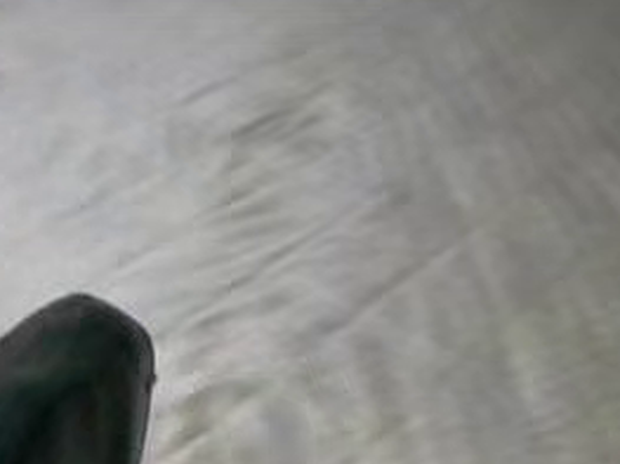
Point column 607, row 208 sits 84.9 cm from the camera.
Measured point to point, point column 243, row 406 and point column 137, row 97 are 49.4 cm apart.
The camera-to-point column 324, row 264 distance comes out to 78.7 cm.
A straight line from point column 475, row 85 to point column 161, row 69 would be 34.9 cm long.
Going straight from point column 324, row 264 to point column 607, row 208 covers 26.5 cm.
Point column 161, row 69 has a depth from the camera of 110.7 cm.
